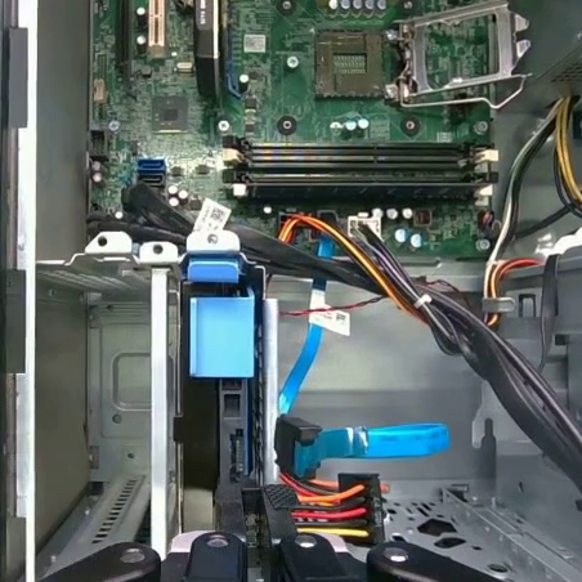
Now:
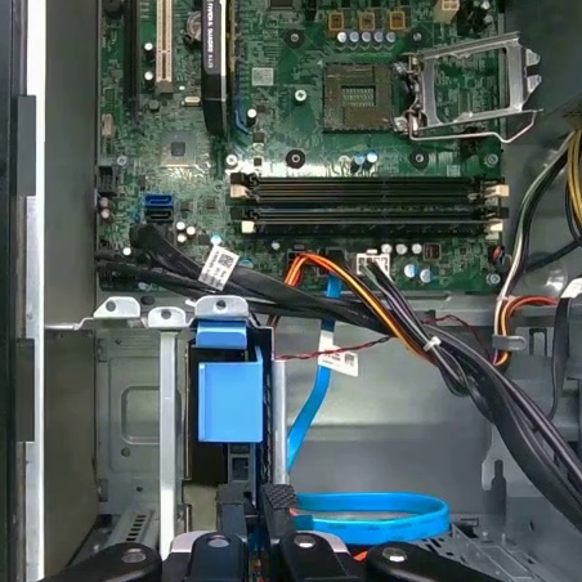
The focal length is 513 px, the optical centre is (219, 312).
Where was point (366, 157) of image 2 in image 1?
[357, 123]
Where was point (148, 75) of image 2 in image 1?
[140, 39]
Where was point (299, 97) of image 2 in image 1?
[291, 63]
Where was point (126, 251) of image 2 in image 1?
[118, 215]
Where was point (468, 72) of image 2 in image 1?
[458, 40]
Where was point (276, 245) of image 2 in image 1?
[268, 209]
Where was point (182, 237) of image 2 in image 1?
[174, 201]
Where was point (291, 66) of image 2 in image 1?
[283, 33]
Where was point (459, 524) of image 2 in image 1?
[449, 489]
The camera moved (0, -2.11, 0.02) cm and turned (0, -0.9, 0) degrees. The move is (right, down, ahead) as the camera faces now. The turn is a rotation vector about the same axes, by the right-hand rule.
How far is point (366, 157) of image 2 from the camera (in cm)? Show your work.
Same point in image 1: (357, 123)
Lens distortion: small
Corrected for the turn = (357, 123) rotated by (0, 0.9, 0) degrees = (366, 122)
Shift in y = 122 − 157 = -35 px
Pixels from centre = 122 − 312 = -190 px
Depth = (focal length × move down − pixels from centre × move ahead) ÷ shift = (513 × (-2.11) − (-190) × 0.02) ÷ (-35) = (-1082.43 − (-3.8)) ÷ (-35) = -1078.63 ÷ (-35) = 30.8 cm
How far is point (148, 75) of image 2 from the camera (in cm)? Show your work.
Same point in image 1: (140, 39)
Lens distortion: small
Corrected for the turn = (140, 39) rotated by (0, 0.9, 0) degrees = (148, 40)
Shift in y = 40 − 75 = -35 px
Pixels from centre = 40 − 312 = -272 px
Depth = (focal length × move down − pixels from centre × move ahead) ÷ shift = (513 × (-2.11) − (-272) × 0.02) ÷ (-35) = (-1082.43 − (-5.44)) ÷ (-35) = -1076.99 ÷ (-35) = 30.8 cm
